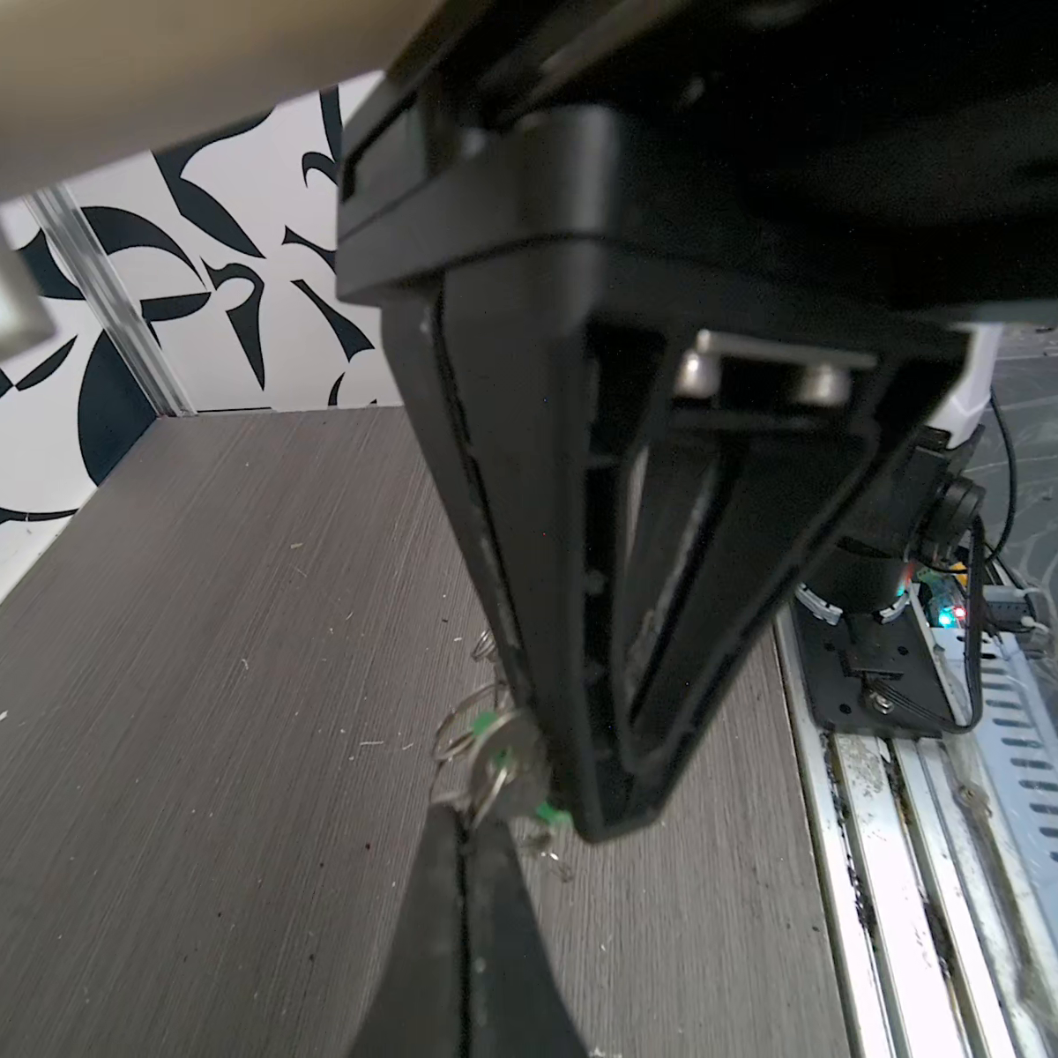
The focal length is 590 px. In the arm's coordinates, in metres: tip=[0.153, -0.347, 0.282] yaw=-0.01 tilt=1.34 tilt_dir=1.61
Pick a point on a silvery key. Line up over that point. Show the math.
Silvery key: at (512, 734)
Spot straight below the gripper: (455, 845)
Offset right in the image ≈ 0.013 m
Offset up in the image ≈ 0.005 m
Image right, in the arm's axes = (cos(yaw), sin(yaw)) = (cos(-0.01), sin(-0.01)) = (1.000, -0.010)
Image up, in the arm's axes = (-sin(yaw), cos(yaw)) = (0.010, 1.000)
Move = offset right × image right + offset up × image up = 0.013 × (1.000, -0.010) + 0.005 × (0.010, 1.000) = (0.013, 0.005) m
Goal = tip + move = (0.153, -0.347) + (0.013, 0.005) = (0.166, -0.342) m
Length of the move = √(0.013² + 0.005²) = 0.014 m
Lined up to begin with (within 0.02 m)? 0.014 < 0.02, so yes
